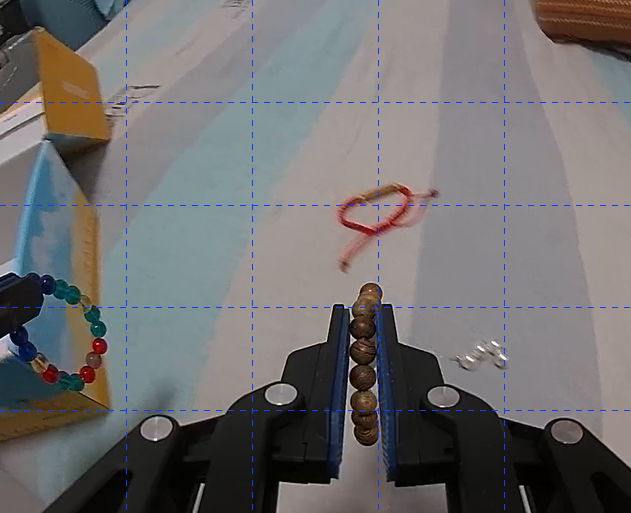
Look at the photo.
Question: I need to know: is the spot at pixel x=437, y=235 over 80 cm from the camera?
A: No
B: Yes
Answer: A

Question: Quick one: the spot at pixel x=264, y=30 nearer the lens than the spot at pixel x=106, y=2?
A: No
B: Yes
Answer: B

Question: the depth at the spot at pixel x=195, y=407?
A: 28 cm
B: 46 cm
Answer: A

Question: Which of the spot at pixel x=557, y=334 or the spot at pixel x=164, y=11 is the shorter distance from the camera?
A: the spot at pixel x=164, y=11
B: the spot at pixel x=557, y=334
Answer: B

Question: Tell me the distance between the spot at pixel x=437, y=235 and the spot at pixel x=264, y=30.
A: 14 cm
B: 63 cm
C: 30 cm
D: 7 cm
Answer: B

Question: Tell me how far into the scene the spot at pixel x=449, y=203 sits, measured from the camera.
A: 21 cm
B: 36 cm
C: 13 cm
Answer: B

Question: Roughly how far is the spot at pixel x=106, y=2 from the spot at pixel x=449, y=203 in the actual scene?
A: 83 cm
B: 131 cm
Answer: B

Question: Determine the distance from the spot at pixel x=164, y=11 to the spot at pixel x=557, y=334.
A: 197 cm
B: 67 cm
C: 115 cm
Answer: C

